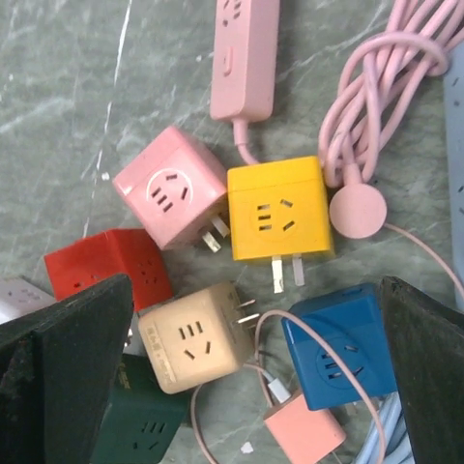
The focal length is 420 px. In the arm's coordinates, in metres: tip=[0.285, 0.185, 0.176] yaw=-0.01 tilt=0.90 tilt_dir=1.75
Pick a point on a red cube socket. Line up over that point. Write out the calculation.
Red cube socket: pixel (116, 251)
Where the gripper would land: (314, 258)
Offset right in the picture ≈ -0.125 m
Offset up in the picture ≈ 0.006 m
Picture right, in the arm's axes = (cos(yaw), sin(yaw)) = (cos(-0.01), sin(-0.01)) = (1.000, -0.010)
Picture up, in the arm's axes = (-sin(yaw), cos(yaw)) = (0.010, 1.000)
Move = offset right × picture right + offset up × picture up = -0.125 × (1.000, -0.010) + 0.006 × (0.010, 1.000) = (-0.125, 0.007) m
Target = tip + move = (0.285, 0.185) + (-0.125, 0.007) = (0.160, 0.192) m
Length of the move = √((-0.125)² + 0.007²) = 0.125 m
Lined up already (within 0.02 m)? 0.125 ≥ 0.02, so no
